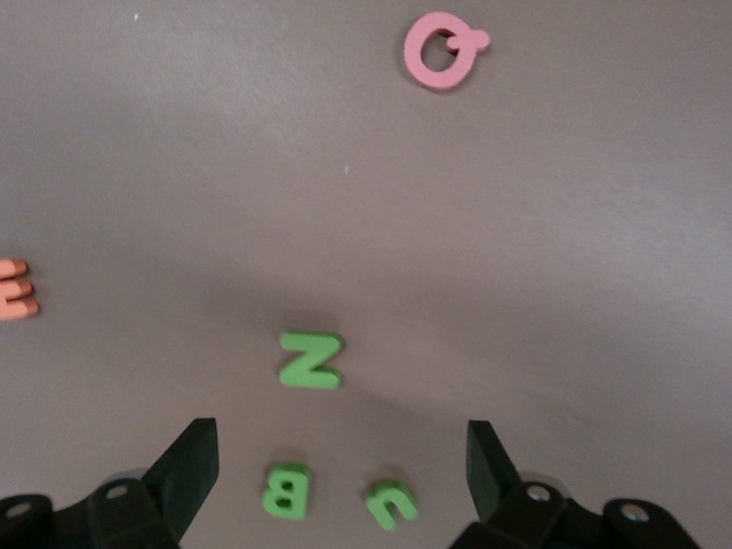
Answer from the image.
* **Euclidean distance the point at (195, 462) to the point at (191, 196) (cm):** 15
* **the point at (191, 196) camera depth (cm):** 23
* **distance between the point at (345, 192) and the point at (564, 477) (cm):** 20
* **the point at (564, 477) camera distance (cm):** 25
